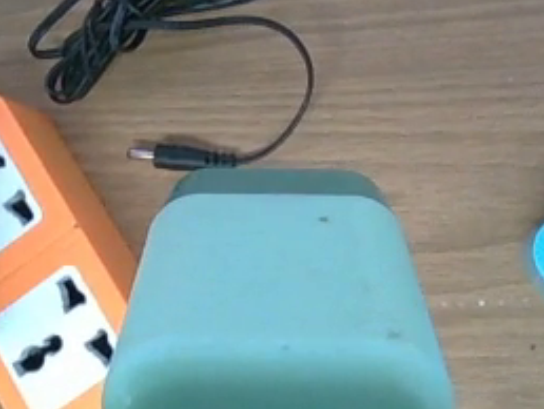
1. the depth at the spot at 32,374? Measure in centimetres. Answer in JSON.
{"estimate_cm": 24.0}
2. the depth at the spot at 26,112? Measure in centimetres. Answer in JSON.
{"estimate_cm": 26.4}
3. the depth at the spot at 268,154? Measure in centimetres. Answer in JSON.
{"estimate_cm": 26.4}
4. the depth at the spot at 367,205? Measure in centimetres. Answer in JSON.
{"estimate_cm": 8.3}
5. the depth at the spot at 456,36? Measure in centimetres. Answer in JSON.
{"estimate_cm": 25.5}
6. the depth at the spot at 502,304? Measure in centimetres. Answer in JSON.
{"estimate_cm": 24.3}
